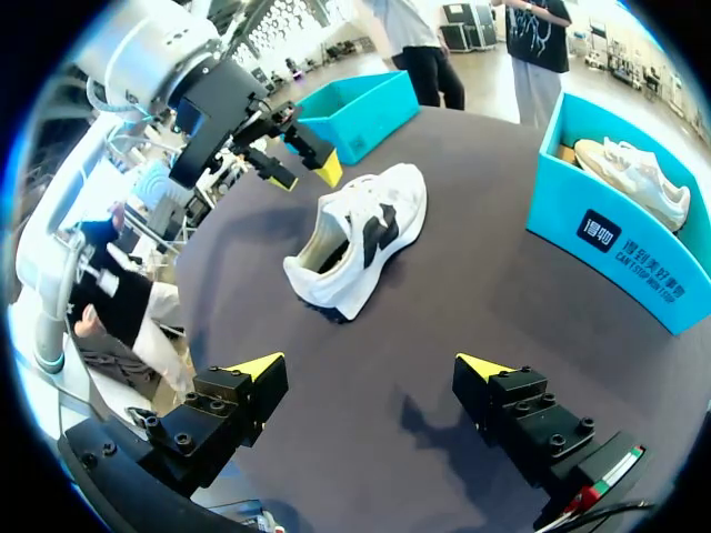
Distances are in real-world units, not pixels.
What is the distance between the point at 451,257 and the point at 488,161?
240 millimetres

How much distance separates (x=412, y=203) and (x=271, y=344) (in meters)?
0.332

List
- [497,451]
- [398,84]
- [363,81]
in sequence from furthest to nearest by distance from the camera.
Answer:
[363,81] → [398,84] → [497,451]

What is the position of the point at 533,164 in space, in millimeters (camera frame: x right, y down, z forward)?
(324, -216, 346)

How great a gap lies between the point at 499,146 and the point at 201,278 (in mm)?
866

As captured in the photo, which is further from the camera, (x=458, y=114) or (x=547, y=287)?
(x=458, y=114)

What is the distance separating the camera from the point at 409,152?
1.570 feet

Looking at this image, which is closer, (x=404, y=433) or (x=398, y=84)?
(x=404, y=433)

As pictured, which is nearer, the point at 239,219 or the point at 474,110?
the point at 239,219

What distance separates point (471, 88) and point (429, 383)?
3245 mm

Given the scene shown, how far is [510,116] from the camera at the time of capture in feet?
5.148

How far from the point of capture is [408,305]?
0.318m

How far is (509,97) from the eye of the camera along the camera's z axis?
1.735 metres

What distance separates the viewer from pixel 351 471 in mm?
229

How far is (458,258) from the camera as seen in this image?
1.060ft

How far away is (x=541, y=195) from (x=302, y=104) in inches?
31.33

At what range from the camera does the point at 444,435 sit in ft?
0.720

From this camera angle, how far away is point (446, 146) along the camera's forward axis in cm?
45.0

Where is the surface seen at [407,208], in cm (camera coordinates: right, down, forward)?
(5.4, -9.7, 33.9)

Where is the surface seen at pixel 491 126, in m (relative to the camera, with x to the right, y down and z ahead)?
(0.298, -0.364, 0.438)

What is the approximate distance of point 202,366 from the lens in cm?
41.1

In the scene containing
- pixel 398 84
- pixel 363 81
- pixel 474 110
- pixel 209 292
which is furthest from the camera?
pixel 474 110

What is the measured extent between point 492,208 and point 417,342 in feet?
0.811
